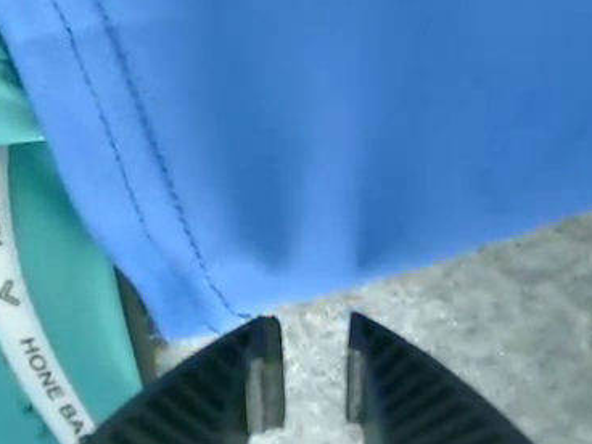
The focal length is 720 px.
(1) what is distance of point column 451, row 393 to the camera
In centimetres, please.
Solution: 10.6 centimetres
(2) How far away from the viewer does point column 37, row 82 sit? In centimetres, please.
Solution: 13.8 centimetres
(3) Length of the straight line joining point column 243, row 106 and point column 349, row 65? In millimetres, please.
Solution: 23 millimetres
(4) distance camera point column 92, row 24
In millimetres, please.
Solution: 138 millimetres
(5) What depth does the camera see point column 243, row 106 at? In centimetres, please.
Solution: 14.6 centimetres
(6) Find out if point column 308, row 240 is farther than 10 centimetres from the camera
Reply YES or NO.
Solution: YES
